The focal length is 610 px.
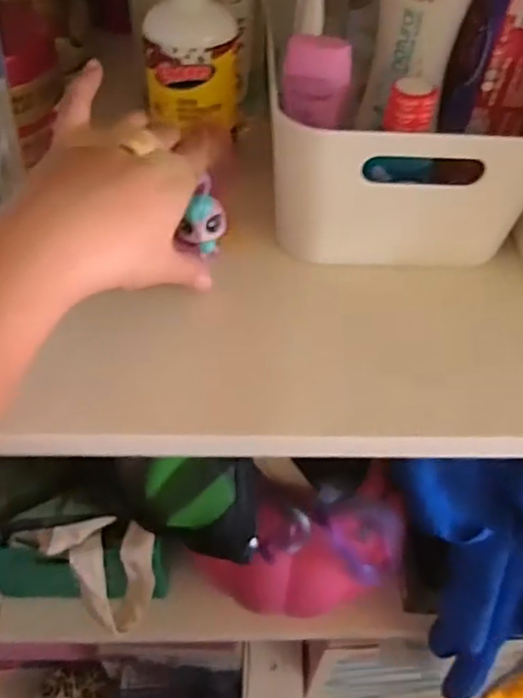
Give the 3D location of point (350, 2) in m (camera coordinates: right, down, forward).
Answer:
(0.059, -0.229, 0.388)

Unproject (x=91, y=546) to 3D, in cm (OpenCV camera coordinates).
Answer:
(-13.6, 15.7, 50.2)

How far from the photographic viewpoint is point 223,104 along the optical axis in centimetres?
39.4

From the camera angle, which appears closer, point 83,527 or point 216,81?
point 216,81

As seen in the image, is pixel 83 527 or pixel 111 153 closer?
pixel 111 153

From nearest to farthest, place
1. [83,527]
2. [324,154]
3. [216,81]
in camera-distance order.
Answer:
[324,154] → [216,81] → [83,527]

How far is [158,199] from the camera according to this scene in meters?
0.295

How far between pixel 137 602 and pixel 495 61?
19.34 inches

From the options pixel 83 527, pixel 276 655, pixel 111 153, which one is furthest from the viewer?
pixel 276 655

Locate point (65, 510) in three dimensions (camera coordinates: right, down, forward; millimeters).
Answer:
(-147, 120, 469)

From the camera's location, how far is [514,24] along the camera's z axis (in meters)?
0.319

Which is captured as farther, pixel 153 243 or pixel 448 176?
pixel 448 176

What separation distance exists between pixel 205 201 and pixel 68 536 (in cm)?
30.1

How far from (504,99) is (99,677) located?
0.808 meters

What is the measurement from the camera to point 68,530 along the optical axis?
1.649 feet

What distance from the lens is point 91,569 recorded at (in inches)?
19.60

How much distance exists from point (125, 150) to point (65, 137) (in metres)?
0.036

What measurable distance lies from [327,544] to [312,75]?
12.59 inches

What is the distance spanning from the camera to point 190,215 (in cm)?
35.8

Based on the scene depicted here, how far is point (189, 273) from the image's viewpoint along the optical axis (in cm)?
32.8

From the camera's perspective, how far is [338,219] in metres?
0.361

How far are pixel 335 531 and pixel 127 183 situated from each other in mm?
301

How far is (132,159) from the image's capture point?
0.291m
